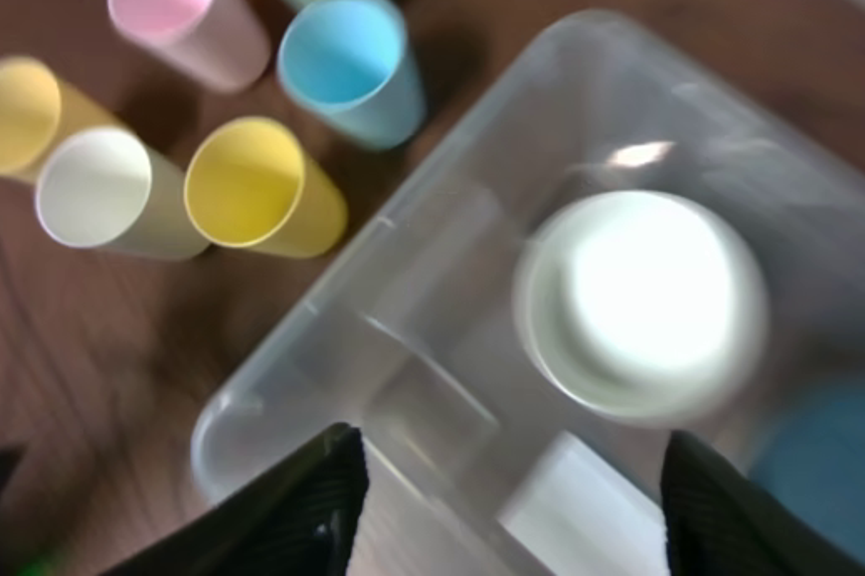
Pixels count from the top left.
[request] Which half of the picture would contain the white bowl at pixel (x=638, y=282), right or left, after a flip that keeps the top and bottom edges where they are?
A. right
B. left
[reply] B
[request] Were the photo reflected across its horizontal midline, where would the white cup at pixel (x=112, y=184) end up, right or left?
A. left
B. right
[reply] A
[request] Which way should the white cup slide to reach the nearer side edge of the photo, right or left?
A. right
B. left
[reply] B
